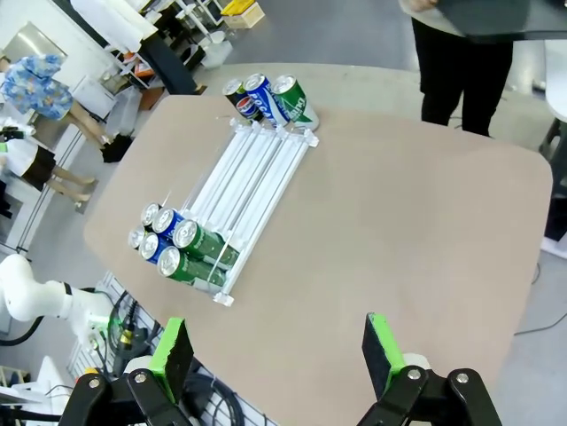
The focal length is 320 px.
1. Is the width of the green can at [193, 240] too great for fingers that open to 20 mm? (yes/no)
Yes
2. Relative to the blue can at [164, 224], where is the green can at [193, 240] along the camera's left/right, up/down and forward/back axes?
Right 67 mm / down 25 mm / back 41 mm
